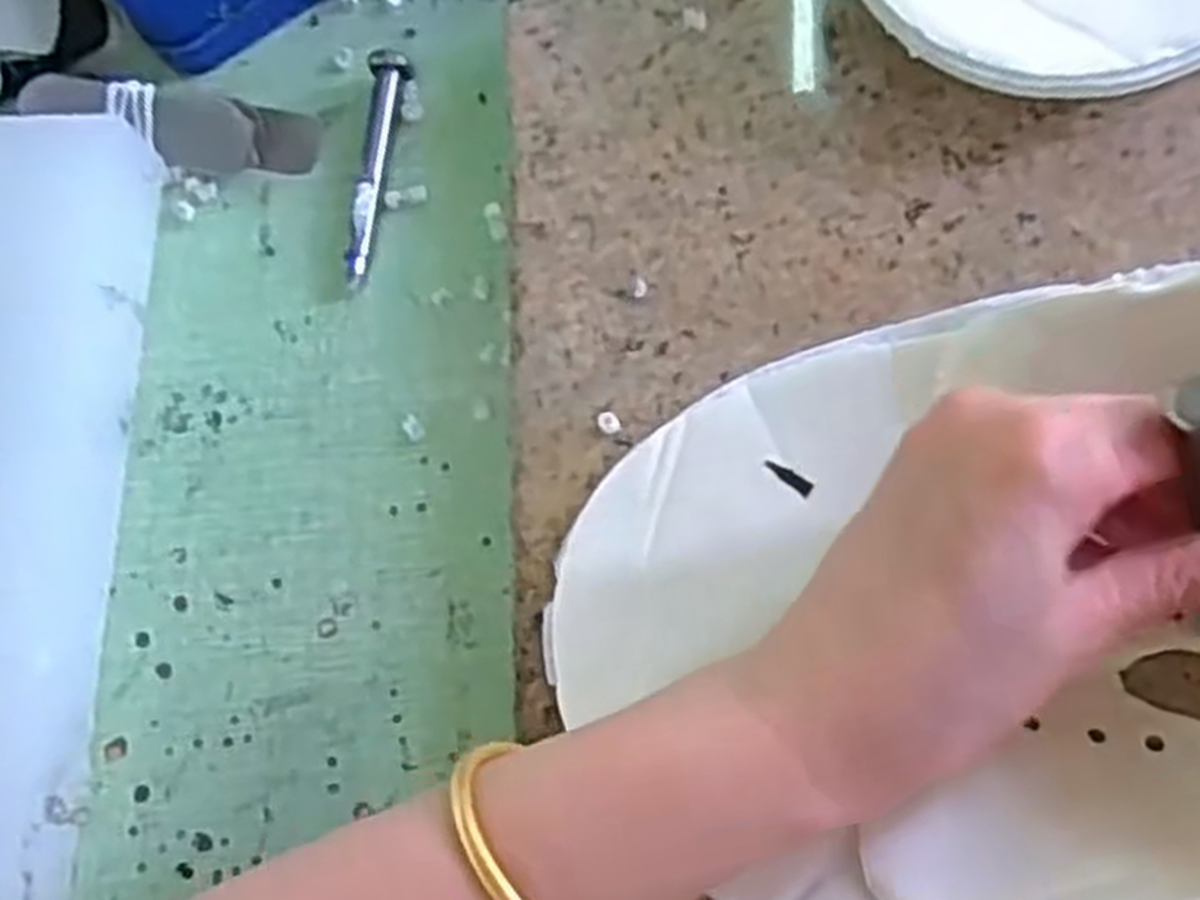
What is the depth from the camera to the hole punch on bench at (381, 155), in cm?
36.5
